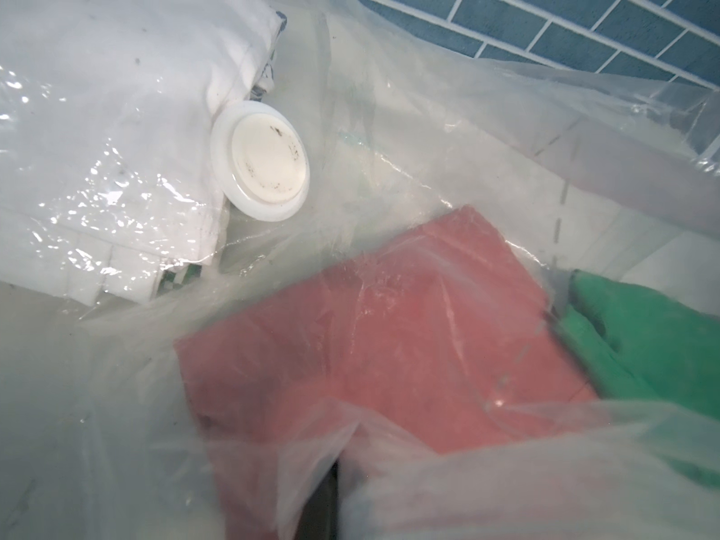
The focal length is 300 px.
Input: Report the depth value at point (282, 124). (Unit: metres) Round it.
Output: 0.14
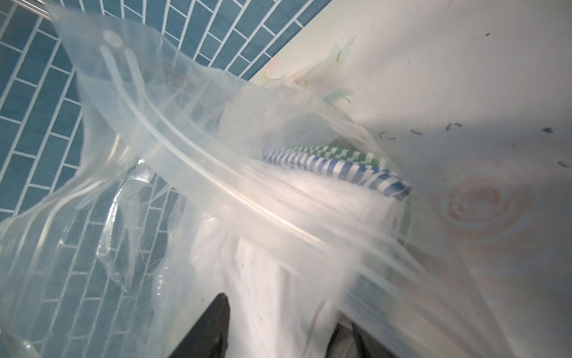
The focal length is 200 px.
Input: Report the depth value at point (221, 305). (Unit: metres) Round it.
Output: 0.08
